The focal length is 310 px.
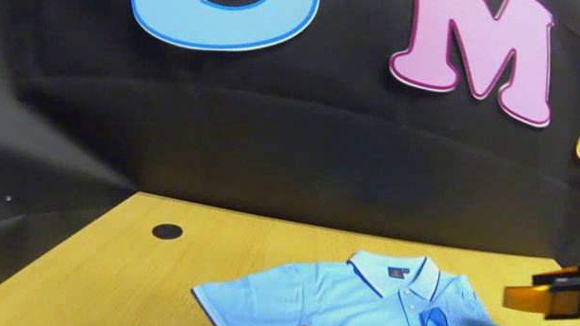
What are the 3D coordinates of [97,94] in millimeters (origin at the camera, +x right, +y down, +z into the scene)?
(-322, -146, 439)

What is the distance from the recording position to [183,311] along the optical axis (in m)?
0.29

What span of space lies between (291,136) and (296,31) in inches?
7.35

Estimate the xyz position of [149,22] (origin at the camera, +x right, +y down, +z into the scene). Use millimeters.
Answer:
(-196, -254, 387)

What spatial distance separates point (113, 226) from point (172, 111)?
23.8 centimetres

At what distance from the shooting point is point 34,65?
0.40 metres

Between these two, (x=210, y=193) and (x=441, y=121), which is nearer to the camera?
(x=441, y=121)

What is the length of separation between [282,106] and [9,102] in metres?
0.52

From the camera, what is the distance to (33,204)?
44.9cm

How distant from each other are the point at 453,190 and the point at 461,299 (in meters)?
0.21

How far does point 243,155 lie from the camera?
507mm

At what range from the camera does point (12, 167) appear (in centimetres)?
41.0

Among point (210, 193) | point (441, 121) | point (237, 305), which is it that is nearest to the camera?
point (237, 305)

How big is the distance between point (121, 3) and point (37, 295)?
50.2 centimetres

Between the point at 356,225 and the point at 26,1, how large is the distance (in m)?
0.82

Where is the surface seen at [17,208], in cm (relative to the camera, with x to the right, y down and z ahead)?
(-54.3, 9.2, 42.6)

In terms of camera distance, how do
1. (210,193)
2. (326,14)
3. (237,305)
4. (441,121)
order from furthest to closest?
(210,193) > (441,121) > (326,14) > (237,305)

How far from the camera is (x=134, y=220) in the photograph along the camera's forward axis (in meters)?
0.46

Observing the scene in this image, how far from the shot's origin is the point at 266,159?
1.676 ft

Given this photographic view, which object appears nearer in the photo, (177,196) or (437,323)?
(437,323)

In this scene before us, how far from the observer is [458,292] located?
407 mm

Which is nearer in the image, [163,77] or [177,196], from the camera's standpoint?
[163,77]

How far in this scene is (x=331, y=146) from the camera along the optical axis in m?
0.50
